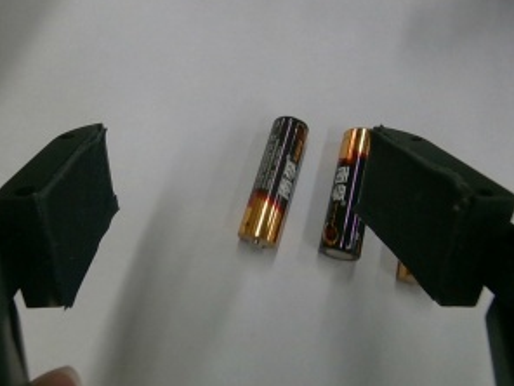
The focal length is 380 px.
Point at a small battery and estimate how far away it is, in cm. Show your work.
Pixel: (264, 214)
Edge pixels: (258, 176), (294, 187)
Apparent span = √((294 - 258)² + (187 - 176)²) = 38 px
Real span ≈ 1.4 cm
Distance = focal length · real span / apparent span = 380 · 1.4 / 38 = 14.0 cm
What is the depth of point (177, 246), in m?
0.137
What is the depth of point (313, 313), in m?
0.132
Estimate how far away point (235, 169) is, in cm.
14.9
